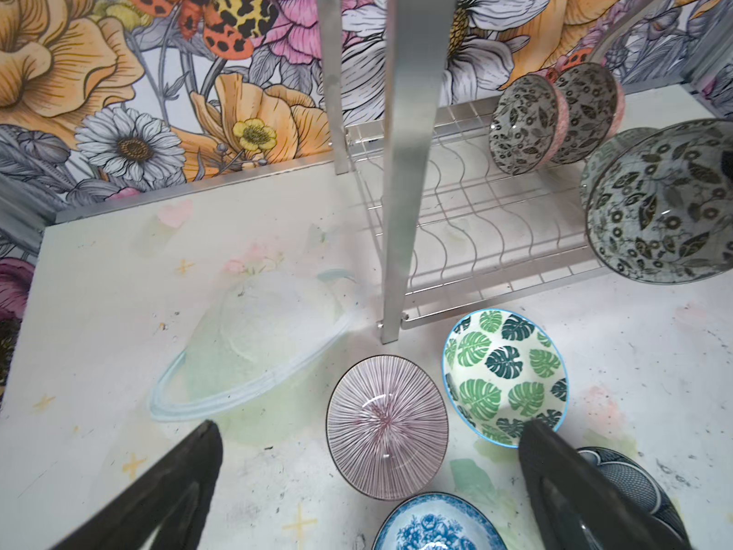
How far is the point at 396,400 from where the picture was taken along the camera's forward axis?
336mm

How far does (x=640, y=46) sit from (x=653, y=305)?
0.450m

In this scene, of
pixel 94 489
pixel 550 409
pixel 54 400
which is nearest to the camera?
pixel 550 409

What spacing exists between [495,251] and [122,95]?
52.1 centimetres

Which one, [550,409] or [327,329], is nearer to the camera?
[550,409]

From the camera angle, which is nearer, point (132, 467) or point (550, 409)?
point (550, 409)

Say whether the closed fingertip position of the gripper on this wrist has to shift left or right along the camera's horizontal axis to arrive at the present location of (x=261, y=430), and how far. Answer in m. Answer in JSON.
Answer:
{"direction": "left", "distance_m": 0.115}

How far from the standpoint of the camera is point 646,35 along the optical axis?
50.7cm

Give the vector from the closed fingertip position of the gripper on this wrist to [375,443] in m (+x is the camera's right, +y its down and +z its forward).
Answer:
(0.008, 0.113, 0.225)

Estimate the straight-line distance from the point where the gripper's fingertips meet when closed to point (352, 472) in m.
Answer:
0.222

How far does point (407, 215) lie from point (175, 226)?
1.387 ft

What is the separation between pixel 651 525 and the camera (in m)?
0.060

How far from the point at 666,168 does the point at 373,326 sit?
31.3cm

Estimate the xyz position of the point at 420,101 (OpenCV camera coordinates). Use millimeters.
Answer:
(21, -61, 114)

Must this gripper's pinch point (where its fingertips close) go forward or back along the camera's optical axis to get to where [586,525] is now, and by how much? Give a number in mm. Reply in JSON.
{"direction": "back", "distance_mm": 24}

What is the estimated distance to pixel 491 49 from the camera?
0.456 metres

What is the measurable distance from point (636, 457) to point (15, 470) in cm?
64.7

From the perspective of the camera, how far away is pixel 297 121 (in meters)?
0.479

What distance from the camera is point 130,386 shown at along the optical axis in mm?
369

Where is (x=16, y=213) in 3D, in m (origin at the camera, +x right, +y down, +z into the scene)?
(-0.513, -0.084, 0.461)

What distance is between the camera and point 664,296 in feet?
1.271

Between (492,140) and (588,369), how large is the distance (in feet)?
1.045

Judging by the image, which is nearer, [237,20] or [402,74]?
[402,74]

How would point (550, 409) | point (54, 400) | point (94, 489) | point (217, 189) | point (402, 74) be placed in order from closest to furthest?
point (402, 74) < point (550, 409) < point (94, 489) < point (54, 400) < point (217, 189)

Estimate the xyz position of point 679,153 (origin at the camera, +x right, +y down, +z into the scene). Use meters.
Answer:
(0.252, -0.091, 0.239)

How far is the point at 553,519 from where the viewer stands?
8.4 cm

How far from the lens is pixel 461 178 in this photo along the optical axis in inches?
18.86
